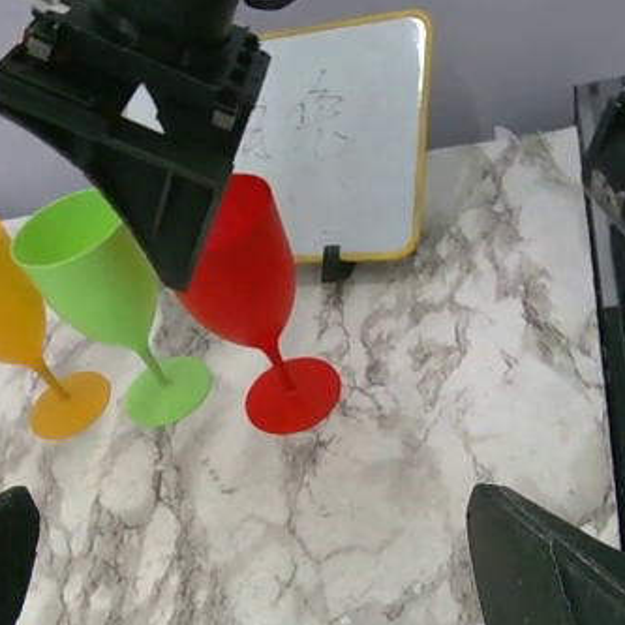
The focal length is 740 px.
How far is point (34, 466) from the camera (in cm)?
58.7
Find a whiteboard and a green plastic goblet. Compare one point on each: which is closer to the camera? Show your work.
Whiteboard: pixel (338, 124), depth ≈ 61.8 cm
Green plastic goblet: pixel (83, 259), depth ≈ 45.3 cm
Comparison: 45.3 < 61.8
Closer to the camera: green plastic goblet
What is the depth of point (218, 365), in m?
0.60
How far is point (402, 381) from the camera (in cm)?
53.0
